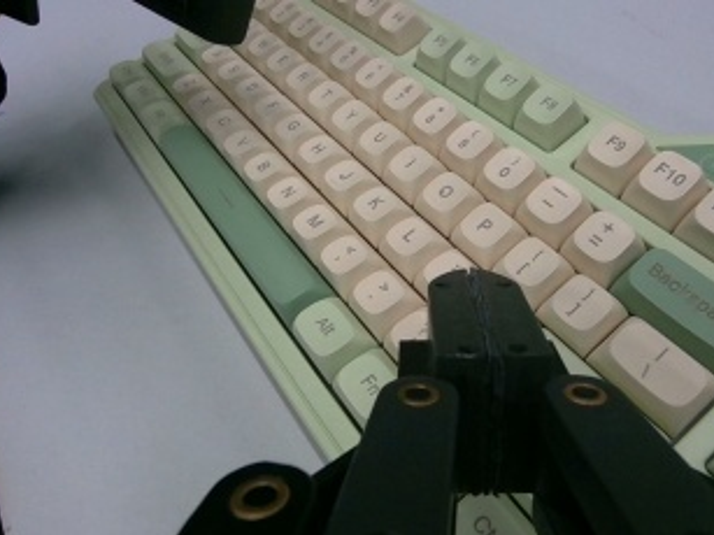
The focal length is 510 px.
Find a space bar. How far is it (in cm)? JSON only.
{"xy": [282, 273], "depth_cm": 16.1}
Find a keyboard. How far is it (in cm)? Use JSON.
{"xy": [366, 157], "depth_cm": 18.4}
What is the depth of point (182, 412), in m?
0.171
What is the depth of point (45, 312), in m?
0.206
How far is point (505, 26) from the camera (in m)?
0.260
